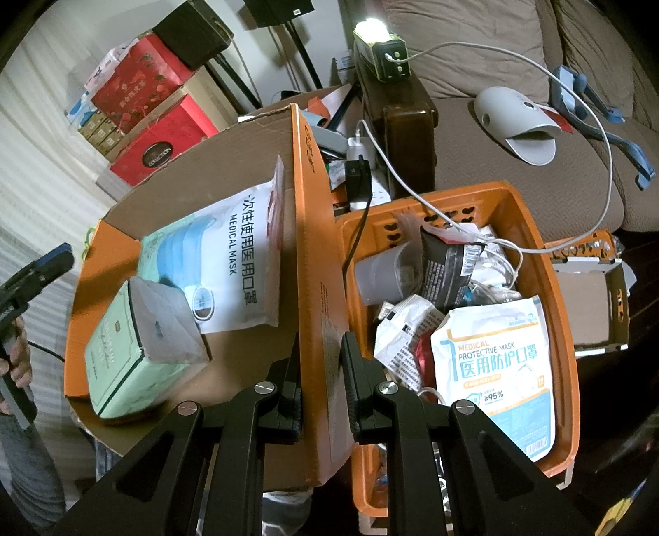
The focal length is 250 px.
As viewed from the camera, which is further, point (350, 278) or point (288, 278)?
point (350, 278)

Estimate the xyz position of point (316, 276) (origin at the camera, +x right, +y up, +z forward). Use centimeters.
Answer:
(-0.3, -0.1, 11.6)

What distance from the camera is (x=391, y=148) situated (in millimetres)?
329

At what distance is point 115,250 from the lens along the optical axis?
0.844ft

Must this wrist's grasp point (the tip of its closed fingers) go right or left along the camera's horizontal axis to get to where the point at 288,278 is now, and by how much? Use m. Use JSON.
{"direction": "left", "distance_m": 0.030}

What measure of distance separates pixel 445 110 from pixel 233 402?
0.684 m

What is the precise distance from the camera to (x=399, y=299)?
0.869ft

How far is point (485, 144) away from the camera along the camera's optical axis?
40.7 centimetres

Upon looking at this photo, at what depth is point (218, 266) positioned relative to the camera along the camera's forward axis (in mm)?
214

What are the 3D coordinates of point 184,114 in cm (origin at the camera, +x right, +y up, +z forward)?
(-35.1, 40.4, 47.9)

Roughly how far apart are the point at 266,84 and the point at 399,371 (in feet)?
3.649

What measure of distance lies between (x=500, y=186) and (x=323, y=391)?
0.992 feet

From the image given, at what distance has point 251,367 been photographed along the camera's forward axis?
186 millimetres

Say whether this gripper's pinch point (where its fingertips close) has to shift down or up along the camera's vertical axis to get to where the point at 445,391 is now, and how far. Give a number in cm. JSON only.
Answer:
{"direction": "down", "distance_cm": 6.0}

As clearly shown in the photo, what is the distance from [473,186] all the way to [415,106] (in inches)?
5.54

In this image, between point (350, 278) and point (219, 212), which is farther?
point (350, 278)

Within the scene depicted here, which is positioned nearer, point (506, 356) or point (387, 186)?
point (506, 356)

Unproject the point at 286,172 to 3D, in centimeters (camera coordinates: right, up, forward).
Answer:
(-3.6, 9.8, 23.1)

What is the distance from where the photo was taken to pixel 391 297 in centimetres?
26.9

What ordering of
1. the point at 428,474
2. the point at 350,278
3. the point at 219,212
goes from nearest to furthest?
the point at 428,474
the point at 219,212
the point at 350,278

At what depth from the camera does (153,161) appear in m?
0.567

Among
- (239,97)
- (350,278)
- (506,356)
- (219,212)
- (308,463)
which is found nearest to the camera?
(308,463)

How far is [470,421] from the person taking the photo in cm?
5.8

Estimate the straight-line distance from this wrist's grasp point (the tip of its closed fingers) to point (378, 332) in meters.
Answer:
0.121

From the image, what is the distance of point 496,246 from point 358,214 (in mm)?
174

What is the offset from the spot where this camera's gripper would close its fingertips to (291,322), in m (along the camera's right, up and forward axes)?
(-0.025, 0.000, 0.062)

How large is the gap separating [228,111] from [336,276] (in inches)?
34.44
